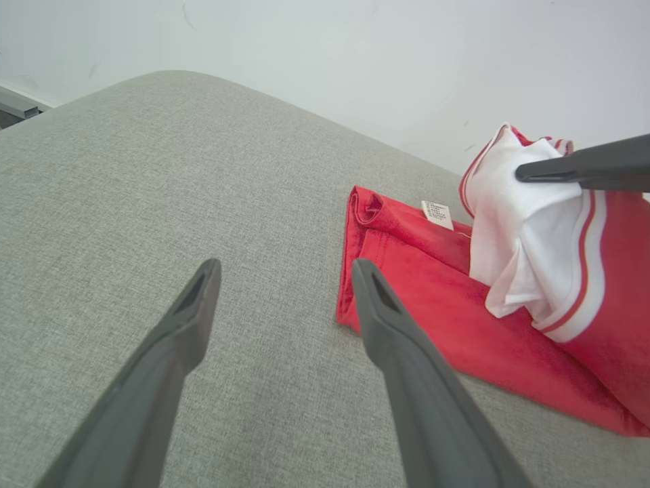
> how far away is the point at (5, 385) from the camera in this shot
Roughly 12.1 cm
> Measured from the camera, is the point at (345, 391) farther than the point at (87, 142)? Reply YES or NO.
NO
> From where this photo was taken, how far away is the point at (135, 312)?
Roughly 16.2 cm
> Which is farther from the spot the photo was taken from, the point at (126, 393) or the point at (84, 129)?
The point at (84, 129)
